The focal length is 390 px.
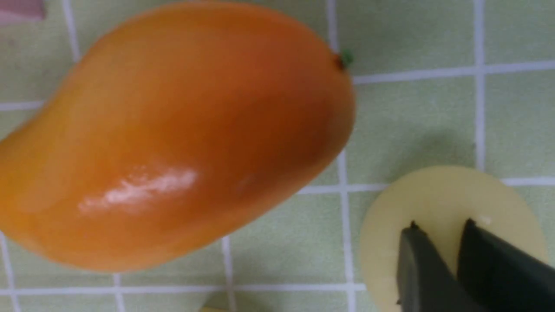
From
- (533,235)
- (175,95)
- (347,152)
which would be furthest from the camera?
(347,152)

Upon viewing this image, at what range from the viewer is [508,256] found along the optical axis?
103 mm

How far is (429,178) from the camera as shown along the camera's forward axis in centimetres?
13.5

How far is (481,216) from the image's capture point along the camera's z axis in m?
0.13

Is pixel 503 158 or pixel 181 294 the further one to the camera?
pixel 181 294

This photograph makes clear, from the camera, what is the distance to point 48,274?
193 mm

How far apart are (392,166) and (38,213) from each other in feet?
0.40

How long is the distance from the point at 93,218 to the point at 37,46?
99 millimetres

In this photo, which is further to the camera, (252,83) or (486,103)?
(486,103)

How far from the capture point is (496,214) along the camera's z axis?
0.13 meters

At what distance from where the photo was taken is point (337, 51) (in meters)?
0.15

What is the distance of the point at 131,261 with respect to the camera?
12.5cm

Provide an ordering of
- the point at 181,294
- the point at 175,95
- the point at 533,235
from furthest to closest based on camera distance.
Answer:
1. the point at 181,294
2. the point at 533,235
3. the point at 175,95

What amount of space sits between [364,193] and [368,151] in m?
0.02

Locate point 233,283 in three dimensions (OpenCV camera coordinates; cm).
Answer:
(-2.3, 5.4, 17.6)

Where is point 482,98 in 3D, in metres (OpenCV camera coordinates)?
(0.071, -0.023, 0.143)

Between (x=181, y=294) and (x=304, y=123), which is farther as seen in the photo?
(x=181, y=294)

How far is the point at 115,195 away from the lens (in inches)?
4.38

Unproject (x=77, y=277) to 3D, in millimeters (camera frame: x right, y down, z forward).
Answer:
(-100, 55, 190)

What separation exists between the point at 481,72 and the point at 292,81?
7.6 centimetres

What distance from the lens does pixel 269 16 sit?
0.12 m

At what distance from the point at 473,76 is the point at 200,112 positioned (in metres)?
0.10

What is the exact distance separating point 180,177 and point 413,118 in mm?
90
